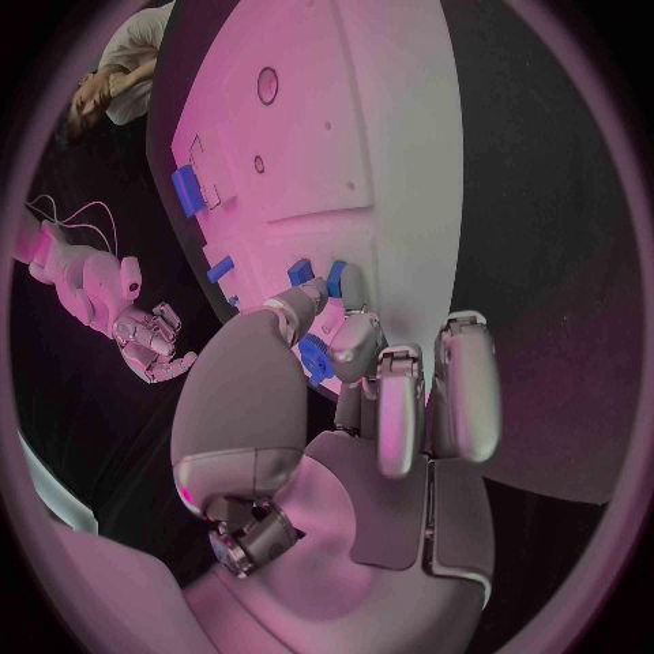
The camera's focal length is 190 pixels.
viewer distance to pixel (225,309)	20 inches
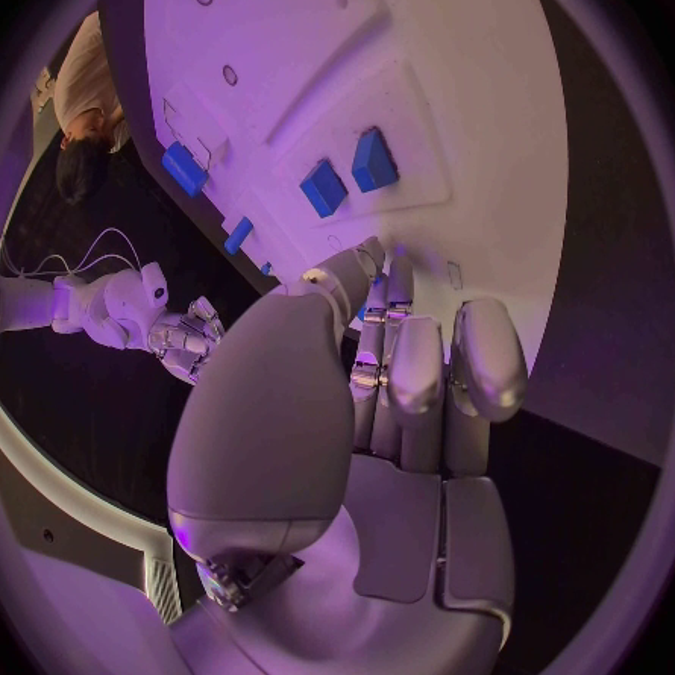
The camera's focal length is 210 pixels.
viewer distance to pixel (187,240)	25 inches
